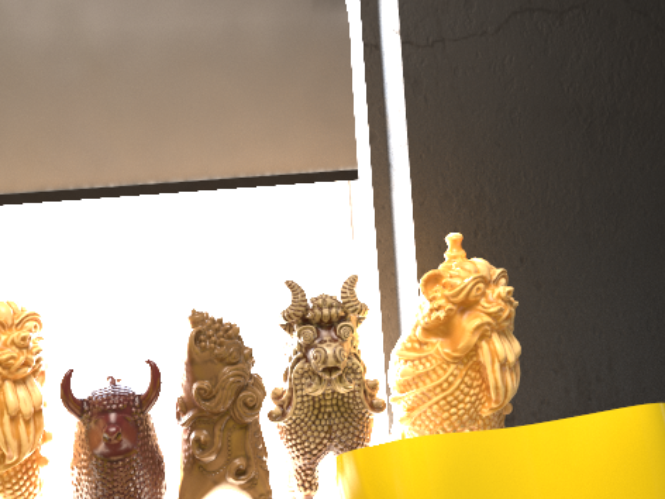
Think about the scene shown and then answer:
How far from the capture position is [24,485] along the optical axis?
274cm

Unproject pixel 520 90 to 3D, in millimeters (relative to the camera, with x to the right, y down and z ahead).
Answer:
(510, -429, 3361)

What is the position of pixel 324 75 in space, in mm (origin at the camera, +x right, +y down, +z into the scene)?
(-21, -485, 3452)

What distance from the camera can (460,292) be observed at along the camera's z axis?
283 cm

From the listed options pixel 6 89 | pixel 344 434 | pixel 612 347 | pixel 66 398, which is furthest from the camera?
pixel 612 347

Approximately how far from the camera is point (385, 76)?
3.45m

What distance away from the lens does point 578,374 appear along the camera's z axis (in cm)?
345

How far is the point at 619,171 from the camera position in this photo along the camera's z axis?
3.44 meters

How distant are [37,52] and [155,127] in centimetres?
37

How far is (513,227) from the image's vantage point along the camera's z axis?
133 inches

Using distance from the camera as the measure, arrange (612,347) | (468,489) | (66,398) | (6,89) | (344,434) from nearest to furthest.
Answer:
(468,489), (66,398), (344,434), (6,89), (612,347)

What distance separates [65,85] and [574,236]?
1432mm

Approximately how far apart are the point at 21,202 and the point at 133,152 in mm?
319

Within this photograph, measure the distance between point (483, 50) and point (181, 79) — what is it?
2.71 ft

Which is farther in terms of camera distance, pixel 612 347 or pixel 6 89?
pixel 612 347

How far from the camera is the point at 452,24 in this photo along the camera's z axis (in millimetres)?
3305

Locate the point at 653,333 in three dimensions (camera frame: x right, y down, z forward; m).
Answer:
(0.88, 0.22, 3.49)

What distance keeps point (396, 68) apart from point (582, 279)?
76cm

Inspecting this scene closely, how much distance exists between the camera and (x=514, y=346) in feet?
9.53

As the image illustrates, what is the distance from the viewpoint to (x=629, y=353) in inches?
137

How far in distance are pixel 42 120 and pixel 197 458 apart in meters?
1.04

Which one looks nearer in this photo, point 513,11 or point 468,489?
point 468,489
